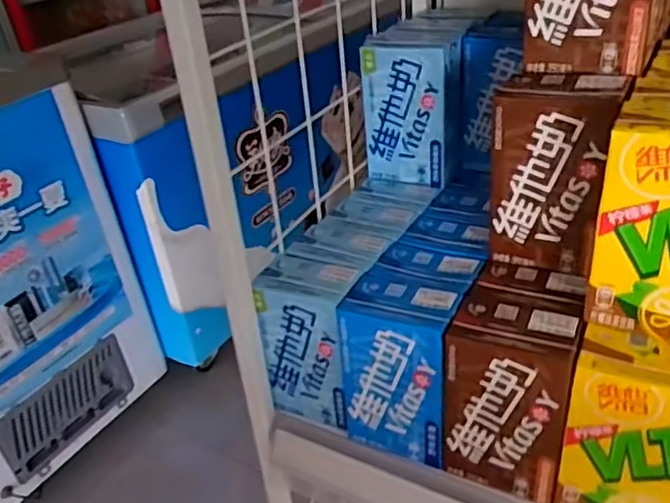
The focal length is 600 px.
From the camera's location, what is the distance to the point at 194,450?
1693 millimetres

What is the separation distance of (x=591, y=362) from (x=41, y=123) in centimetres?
117.2

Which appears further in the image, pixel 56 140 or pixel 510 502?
pixel 56 140

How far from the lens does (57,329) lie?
1255mm

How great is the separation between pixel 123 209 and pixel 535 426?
3.933ft

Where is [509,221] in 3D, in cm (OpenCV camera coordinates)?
(10.3, -1.8, 36.0)

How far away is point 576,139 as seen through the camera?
1.038 feet

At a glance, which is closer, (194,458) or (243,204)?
(243,204)

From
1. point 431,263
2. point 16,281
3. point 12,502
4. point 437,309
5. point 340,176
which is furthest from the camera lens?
point 12,502

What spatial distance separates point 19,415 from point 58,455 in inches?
6.85

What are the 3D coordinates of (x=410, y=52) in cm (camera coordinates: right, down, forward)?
(5.4, -14.1, 43.0)

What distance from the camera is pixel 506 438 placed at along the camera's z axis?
1.103 feet

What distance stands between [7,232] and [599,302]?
1.108 metres

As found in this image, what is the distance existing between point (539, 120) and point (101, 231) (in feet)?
3.823

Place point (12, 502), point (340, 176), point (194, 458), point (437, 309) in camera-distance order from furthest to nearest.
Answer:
point (194, 458)
point (12, 502)
point (340, 176)
point (437, 309)

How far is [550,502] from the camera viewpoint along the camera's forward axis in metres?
0.340

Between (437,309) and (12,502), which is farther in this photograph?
(12,502)

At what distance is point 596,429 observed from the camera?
0.306m

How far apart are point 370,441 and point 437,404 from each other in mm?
64

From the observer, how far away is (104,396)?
4.649 ft

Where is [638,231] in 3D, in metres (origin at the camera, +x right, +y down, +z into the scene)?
(0.141, -0.009, 0.283)

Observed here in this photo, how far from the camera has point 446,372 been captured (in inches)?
13.07

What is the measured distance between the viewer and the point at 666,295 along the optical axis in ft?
0.949
